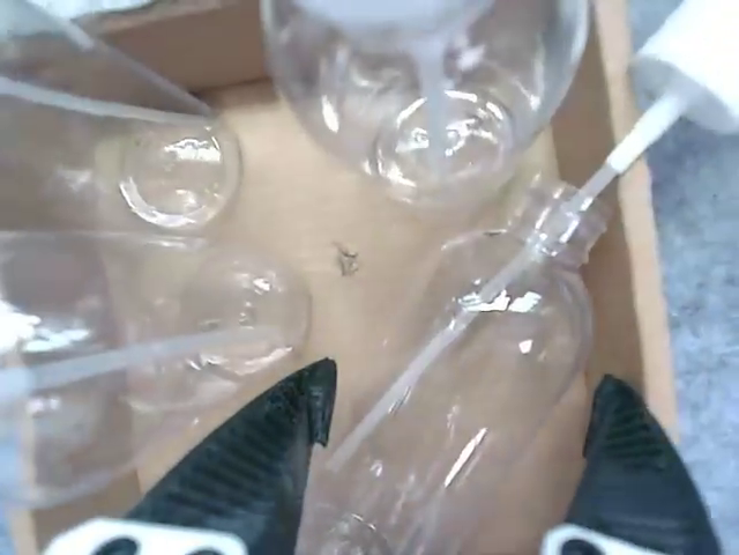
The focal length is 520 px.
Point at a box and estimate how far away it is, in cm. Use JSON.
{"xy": [301, 207], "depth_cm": 15.5}
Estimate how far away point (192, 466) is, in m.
0.09
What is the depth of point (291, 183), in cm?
15.5
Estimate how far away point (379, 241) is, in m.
0.15
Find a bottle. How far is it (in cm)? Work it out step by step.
Location: (404, 486)
Endpoints: (403, 351), (537, 428)
Apparent span = √((537 - 403)² + (428 - 351)²) = 155 px
Actual span ≈ 4.3 cm
Depth = focal length · actual span / apparent span = 520 · 4.3 / 155 = 14.4 cm
